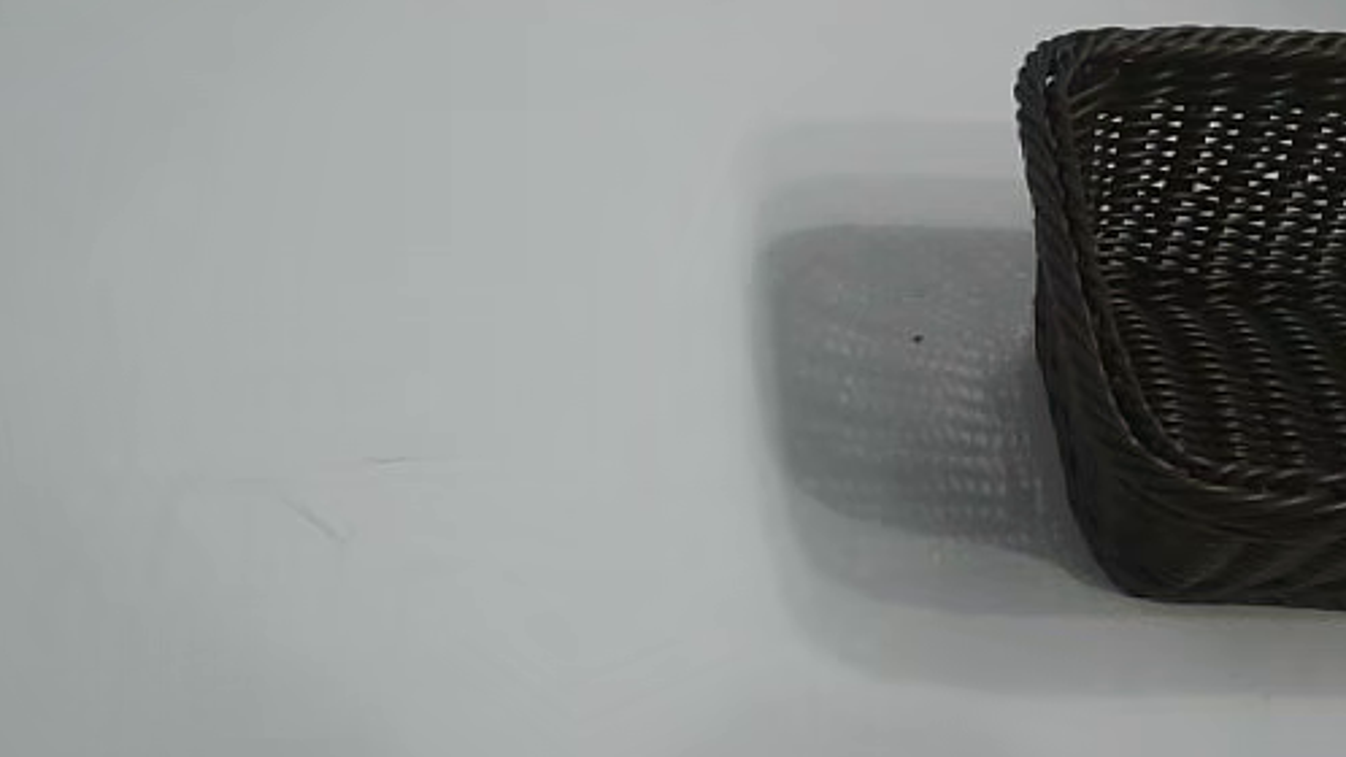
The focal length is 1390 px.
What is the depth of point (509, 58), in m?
0.586
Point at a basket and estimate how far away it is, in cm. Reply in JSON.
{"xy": [1325, 309], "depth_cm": 51.0}
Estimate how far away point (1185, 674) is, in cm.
42.6
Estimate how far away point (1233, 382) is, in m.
0.484
